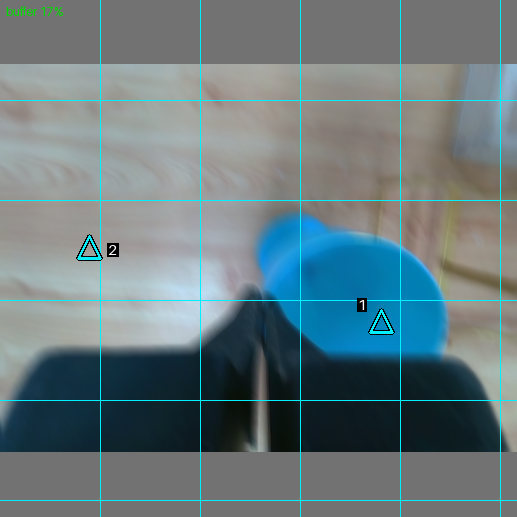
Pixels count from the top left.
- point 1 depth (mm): 170
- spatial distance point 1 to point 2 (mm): 282
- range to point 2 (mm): 314
